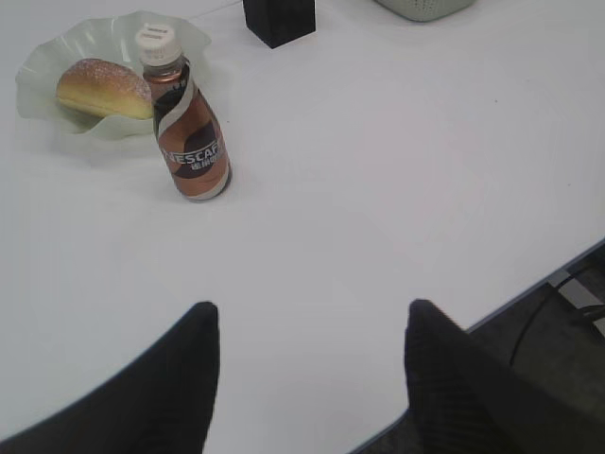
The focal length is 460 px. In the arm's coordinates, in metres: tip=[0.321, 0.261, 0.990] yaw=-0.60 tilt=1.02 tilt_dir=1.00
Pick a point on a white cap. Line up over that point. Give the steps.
White cap: pixel (161, 49)
Spot straight below the gripper: below the image
Offset right in the image ≈ -0.112 m
Offset up in the image ≈ 0.256 m
Image right, in the arm's axes = (cos(yaw), sin(yaw)) = (cos(-0.60), sin(-0.60)) = (0.825, -0.565)
Image up, in the arm's axes = (-sin(yaw), cos(yaw)) = (0.565, 0.825)
Move = offset right × image right + offset up × image up = -0.112 × (0.825, -0.565) + 0.256 × (0.565, 0.825) = (0.052, 0.274) m
Target = tip + move = (0.321, 0.261) + (0.052, 0.274) = (0.373, 0.535) m
Length of the move = √(0.052² + 0.274²) = 0.279 m
Lined up before moving (within 0.02 m)? 0.279 ≥ 0.02, so no
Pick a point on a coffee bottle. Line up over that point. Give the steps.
Coffee bottle: pixel (185, 125)
Spot straight below the gripper: below the image
Offset right in the image ≈ -0.109 m
Offset up in the image ≈ 0.249 m
Image right, in the arm's axes = (cos(yaw), sin(yaw)) = (cos(-0.60), sin(-0.60)) = (0.825, -0.565)
Image up, in the arm's axes = (-sin(yaw), cos(yaw)) = (0.565, 0.825)
Move = offset right × image right + offset up × image up = -0.109 × (0.825, -0.565) + 0.249 × (0.565, 0.825) = (0.051, 0.267) m
Target = tip + move = (0.321, 0.261) + (0.051, 0.267) = (0.372, 0.528) m
Length of the move = √(0.051² + 0.267²) = 0.272 m
Lined up before moving (within 0.02 m)? 0.272 ≥ 0.02, so no
